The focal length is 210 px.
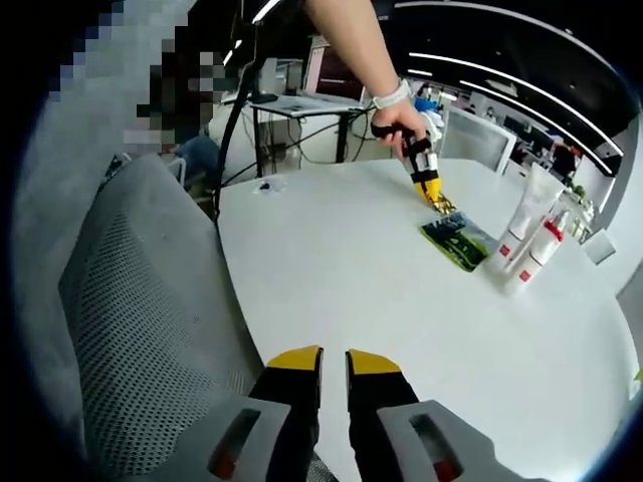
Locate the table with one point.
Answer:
[332,271]

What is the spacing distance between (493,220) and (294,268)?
46.5cm

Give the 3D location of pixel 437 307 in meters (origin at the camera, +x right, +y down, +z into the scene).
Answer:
(0.121, 0.067, 0.225)

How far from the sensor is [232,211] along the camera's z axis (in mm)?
324

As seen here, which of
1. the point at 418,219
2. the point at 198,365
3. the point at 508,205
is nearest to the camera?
the point at 198,365

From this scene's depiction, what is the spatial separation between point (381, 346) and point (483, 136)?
1.18m

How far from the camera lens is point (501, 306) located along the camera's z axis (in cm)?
22.7

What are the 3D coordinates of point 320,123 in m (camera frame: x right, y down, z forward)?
(-0.118, -1.095, 1.577)

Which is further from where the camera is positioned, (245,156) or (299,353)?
(245,156)

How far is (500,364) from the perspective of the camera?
167mm

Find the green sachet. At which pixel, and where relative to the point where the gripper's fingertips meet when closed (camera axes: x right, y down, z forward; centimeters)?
[458, 242], offset (19.5, -7.0, 18.4)

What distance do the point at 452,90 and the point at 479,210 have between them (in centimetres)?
608.8

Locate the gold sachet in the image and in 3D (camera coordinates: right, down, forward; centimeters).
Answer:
(443, 208), at (22.1, -8.7, 38.6)

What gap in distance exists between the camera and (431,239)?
312mm

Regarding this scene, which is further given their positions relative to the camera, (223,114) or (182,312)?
(223,114)

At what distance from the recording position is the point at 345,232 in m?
0.31

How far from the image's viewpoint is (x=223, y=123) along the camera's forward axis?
1.19 metres

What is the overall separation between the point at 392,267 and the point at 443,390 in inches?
6.38

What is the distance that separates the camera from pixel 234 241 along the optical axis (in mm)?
273

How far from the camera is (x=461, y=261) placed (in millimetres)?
280
